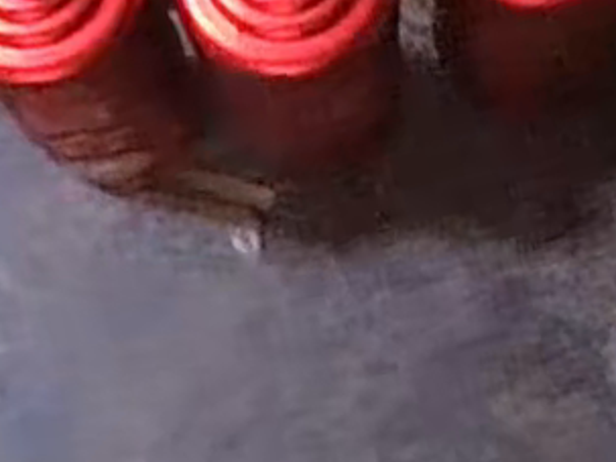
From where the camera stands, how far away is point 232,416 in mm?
644

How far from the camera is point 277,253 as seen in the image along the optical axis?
655mm

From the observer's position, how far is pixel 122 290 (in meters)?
0.648

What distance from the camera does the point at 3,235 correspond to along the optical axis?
0.657m

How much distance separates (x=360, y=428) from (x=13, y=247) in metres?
0.188

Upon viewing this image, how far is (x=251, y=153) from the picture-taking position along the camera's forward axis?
0.647m

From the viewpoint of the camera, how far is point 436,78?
651 millimetres

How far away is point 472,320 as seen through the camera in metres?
0.653

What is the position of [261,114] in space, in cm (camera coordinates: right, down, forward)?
(-2.2, -5.5, 64.5)

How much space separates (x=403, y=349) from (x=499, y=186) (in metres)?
0.093

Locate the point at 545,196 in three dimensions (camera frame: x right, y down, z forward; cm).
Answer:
(11.8, -1.7, 65.7)

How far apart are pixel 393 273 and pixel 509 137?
8.8cm

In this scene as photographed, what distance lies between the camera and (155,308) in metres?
0.648

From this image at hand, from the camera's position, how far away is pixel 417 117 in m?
0.654

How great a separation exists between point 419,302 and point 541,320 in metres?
0.061

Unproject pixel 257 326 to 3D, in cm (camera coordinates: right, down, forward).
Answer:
(-2.4, 4.6, 65.1)

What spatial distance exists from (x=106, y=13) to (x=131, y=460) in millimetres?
226

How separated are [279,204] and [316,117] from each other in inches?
1.81
